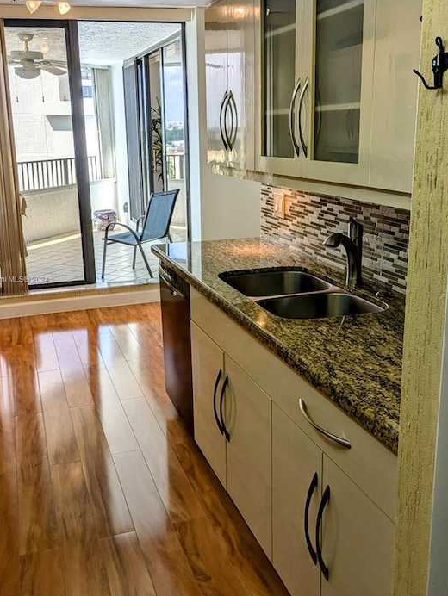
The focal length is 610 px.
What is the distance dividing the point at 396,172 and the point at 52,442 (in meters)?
2.30

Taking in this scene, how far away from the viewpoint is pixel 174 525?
2.49m

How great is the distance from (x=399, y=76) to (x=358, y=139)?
266mm

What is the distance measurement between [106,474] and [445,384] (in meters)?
2.26

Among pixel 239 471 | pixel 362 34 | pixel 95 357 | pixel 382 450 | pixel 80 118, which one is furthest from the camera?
pixel 80 118

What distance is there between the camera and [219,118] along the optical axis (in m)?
3.05

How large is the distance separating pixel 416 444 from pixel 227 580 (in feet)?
4.68

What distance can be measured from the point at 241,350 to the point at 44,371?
232 cm

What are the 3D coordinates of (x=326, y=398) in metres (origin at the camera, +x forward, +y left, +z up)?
(1.56, -0.26, -0.25)

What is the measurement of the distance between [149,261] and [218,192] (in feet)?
3.47

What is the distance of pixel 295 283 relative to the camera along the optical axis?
276cm

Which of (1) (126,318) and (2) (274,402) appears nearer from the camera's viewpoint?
(2) (274,402)

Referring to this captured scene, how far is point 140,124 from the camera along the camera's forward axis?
20.0 feet

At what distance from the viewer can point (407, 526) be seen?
41.9 inches

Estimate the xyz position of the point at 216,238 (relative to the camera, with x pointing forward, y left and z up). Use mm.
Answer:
(5295, 64, 521)

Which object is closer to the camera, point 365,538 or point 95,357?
point 365,538

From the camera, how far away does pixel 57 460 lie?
118 inches

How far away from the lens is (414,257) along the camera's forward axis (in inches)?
37.8

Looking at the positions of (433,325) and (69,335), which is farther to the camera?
(69,335)

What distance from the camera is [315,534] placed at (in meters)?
1.69

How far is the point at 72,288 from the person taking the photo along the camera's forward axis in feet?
17.8

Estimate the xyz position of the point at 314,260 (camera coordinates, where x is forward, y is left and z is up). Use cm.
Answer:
(289, -43, 18)

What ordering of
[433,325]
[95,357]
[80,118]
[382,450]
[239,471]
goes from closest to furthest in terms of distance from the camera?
[433,325]
[382,450]
[239,471]
[95,357]
[80,118]
